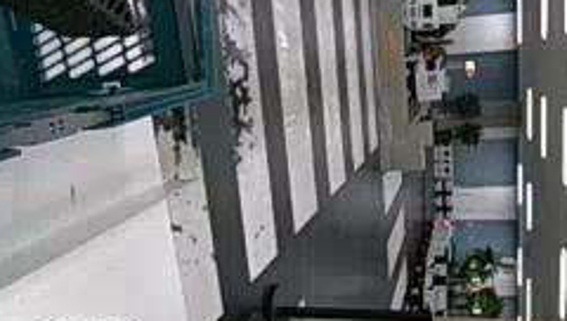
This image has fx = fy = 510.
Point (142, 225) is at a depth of 0.6 metres.
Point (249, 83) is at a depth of 2.7 metres.
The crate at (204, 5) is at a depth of 0.4 metres.
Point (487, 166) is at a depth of 12.6 metres.
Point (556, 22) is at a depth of 8.4 metres.
